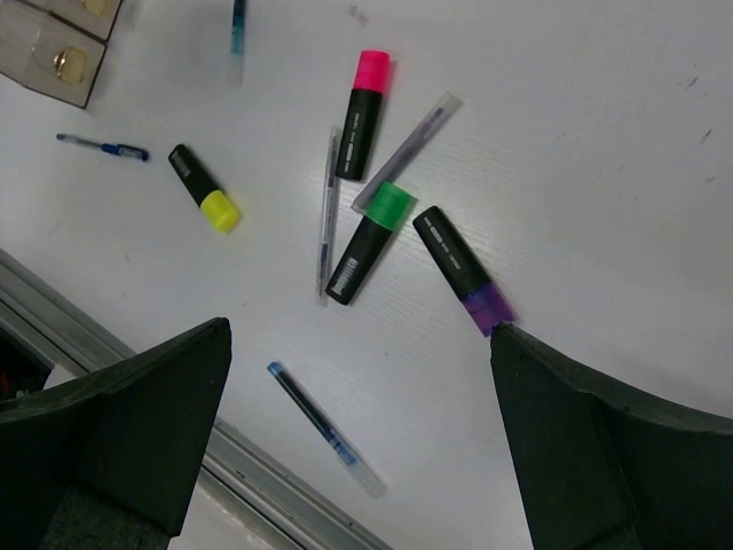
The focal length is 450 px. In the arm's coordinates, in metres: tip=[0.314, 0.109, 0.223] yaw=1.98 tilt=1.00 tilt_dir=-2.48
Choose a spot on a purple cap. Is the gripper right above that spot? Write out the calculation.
Purple cap: pixel (487, 306)
Where the gripper would land: (471, 318)
Offset right in the picture ≈ 0.013 m
Offset up in the picture ≈ 0.010 m
Picture right, in the arm's axes = (cos(yaw), sin(yaw)) = (cos(1.98), sin(1.98)) = (-0.398, 0.917)
Picture up, in the arm's axes = (-sin(yaw), cos(yaw)) = (-0.917, -0.398)
Move = offset right × picture right + offset up × picture up = 0.013 × (-0.398, 0.917) + 0.010 × (-0.917, -0.398) = (-0.014, 0.008) m
Goal = tip + move = (0.314, 0.109) + (-0.014, 0.008) = (0.300, 0.117) m
Distance to move = √((-0.014)² + 0.008²) = 0.016 m
Lined up (within 0.02 m)? 0.016 < 0.02, so yes
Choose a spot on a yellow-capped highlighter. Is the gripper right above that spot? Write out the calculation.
Yellow-capped highlighter: pixel (222, 214)
Where the gripper would land: (471, 318)
Offset right in the picture ≈ -0.225 m
Offset up in the picture ≈ 0.094 m
Picture right, in the arm's axes = (cos(yaw), sin(yaw)) = (cos(1.98), sin(1.98)) = (-0.398, 0.917)
Picture up, in the arm's axes = (-sin(yaw), cos(yaw)) = (-0.917, -0.398)
Move = offset right × picture right + offset up × picture up = -0.225 × (-0.398, 0.917) + 0.094 × (-0.917, -0.398) = (0.003, -0.244) m
Goal = tip + move = (0.314, 0.109) + (0.003, -0.244) = (0.317, -0.135) m
Distance to move = √(0.003² + (-0.244)²) = 0.244 m
Lined up (within 0.02 m)? 0.244 ≥ 0.02, so no
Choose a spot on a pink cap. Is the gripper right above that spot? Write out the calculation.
Pink cap: pixel (372, 71)
Where the gripper would land: (471, 318)
Offset right in the picture ≈ -0.073 m
Offset up in the picture ≈ 0.199 m
Picture right, in the arm's axes = (cos(yaw), sin(yaw)) = (cos(1.98), sin(1.98)) = (-0.398, 0.917)
Picture up, in the arm's axes = (-sin(yaw), cos(yaw)) = (-0.917, -0.398)
Move = offset right × picture right + offset up × picture up = -0.073 × (-0.398, 0.917) + 0.199 × (-0.917, -0.398) = (-0.153, -0.146) m
Goal = tip + move = (0.314, 0.109) + (-0.153, -0.146) = (0.161, -0.037) m
Distance to move = √((-0.153)² + (-0.146)²) = 0.211 m
Lined up (within 0.02 m)? 0.211 ≥ 0.02, so no
